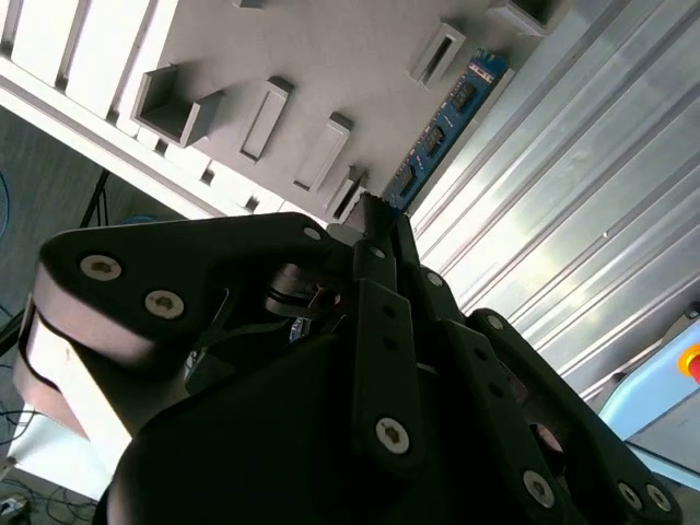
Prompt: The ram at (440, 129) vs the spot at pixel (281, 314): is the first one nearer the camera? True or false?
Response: false

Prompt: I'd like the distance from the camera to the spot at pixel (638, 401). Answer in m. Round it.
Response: It's 0.36 meters away.

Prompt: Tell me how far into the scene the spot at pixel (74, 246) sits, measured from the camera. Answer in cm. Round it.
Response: Roughly 8 centimeters.

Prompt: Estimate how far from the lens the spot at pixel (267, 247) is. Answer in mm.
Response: I'd estimate 103 millimeters.

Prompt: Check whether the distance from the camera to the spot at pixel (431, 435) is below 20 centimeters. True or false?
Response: true

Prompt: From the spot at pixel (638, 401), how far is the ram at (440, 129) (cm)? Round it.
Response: Approximately 34 centimeters.

